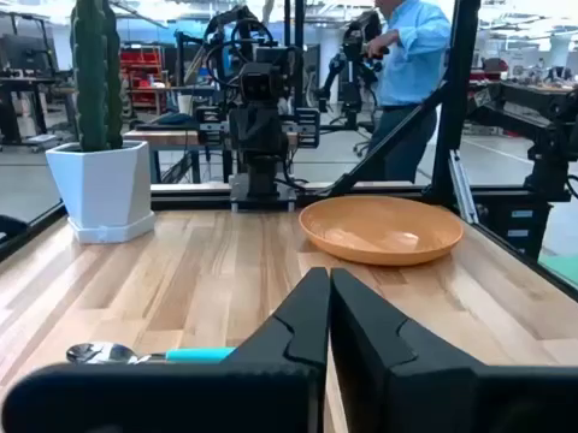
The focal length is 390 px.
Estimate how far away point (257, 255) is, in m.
0.58
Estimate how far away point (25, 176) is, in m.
4.04
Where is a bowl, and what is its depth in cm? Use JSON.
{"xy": [383, 230], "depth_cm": 67.8}
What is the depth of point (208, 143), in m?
1.77
